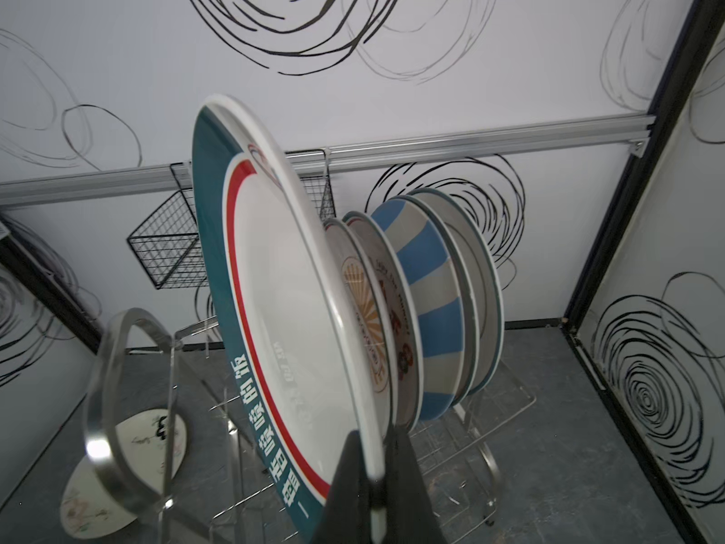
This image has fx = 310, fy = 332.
**Question:** I want to know how far pixel (524, 65) is from the racked plates located at (435, 311). Give it in cm.
**Answer:** Measured in 3D, the distance from pixel (524, 65) to the racked plates located at (435, 311) is 41.6 centimetres.

**Question:** Which has the larger depth value, pixel (524, 65) or the racked plates located at (435, 311)?
**Answer:** Of the two, pixel (524, 65) and the racked plates located at (435, 311), the farther is pixel (524, 65).

**Question:** Give me the depth of pixel (664, 260). Give it in cm.
**Answer:** The camera depth at pixel (664, 260) is 47.9 centimetres.

**Question:** how far away is pixel (267, 372) from pixel (129, 178)
Give it in cm.
**Answer:** Between pixel (129, 178) and pixel (267, 372), the distance is 51.3 centimetres.

**Question:** Camera-to-pixel (388, 517) range (cm)?
**Answer:** In this image, the depth of pixel (388, 517) is roughly 6.7 centimetres.

**Question:** Less than 80 centimetres between the lens and pixel (229, 49)? (Y/N)
**Answer:** Y

**Question:** Please report how much more distance separates the camera from pixel (129, 178) than from pixel (711, 366). Give it in cm.
**Answer:** The additional distance from the camera to pixel (129, 178), beyond pixel (711, 366), is 12.3 centimetres.

**Question:** Tell me how far into the scene pixel (267, 372) sits, measured from the camera. Give it in cm.
**Answer:** The distance between the camera and pixel (267, 372) comes out to 21.2 centimetres.

